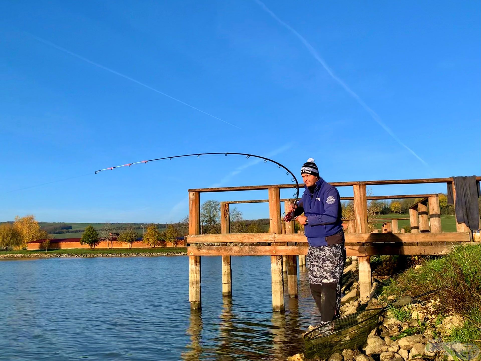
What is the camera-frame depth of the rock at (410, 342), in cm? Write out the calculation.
Opposite edges: (399, 345), (423, 337)
True span across the line of sight ≈ 36.2 cm
Apparent span = √((423 − 399)² + (345 − 337)²) = 25 px
Focal length ≈ 410 px
Depth = focal length × true span ÷ apparent span = 410 × 36.2 ÷ 25 = 593.7 cm
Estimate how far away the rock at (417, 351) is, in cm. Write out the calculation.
Opposite edges: (409, 350), (424, 350)
True span across the line of sight ≈ 20.2 cm
Apparent span = 424 − 409 = 15 px
Depth = focal length × true span ÷ apparent span = 410 × 20.2 ÷ 15 = 552.1 cm
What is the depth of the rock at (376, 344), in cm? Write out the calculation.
Opposite edges: (363, 348), (387, 348)
True span across the line of sight ≈ 34.8 cm
Apparent span = 387 − 363 = 24 px
Depth = focal length × true span ÷ apparent span = 410 × 34.8 ÷ 24 = 594.5 cm
